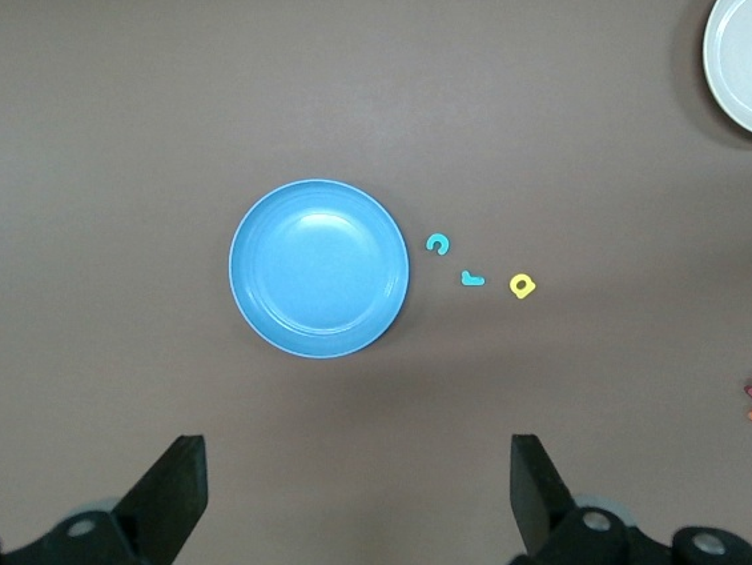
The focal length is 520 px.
Question: Is the blue plate @ [320, 268] at a distance of less than 70 cm from the tips of the gripper fingers? (yes/no)
Answer: Yes.

